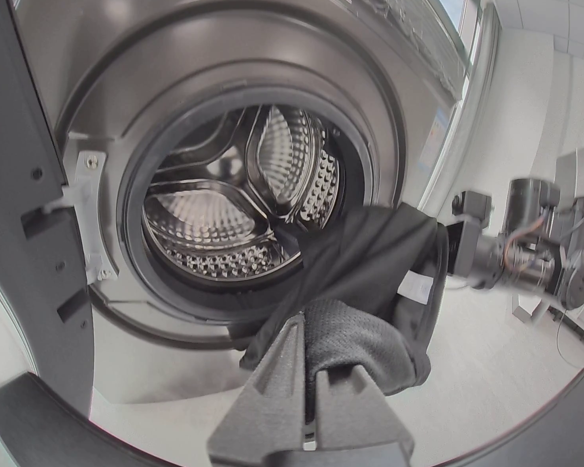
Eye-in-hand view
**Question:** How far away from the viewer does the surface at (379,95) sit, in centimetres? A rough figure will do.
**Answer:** 20 centimetres

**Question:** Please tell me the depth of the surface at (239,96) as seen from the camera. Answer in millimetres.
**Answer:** 142 millimetres

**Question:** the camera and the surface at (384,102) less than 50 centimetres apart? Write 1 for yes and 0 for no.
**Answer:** 1

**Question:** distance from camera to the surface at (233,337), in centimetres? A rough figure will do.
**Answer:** 32 centimetres

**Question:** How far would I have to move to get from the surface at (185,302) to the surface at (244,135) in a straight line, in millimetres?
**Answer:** 356 millimetres

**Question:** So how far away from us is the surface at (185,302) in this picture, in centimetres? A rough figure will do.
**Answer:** 24 centimetres

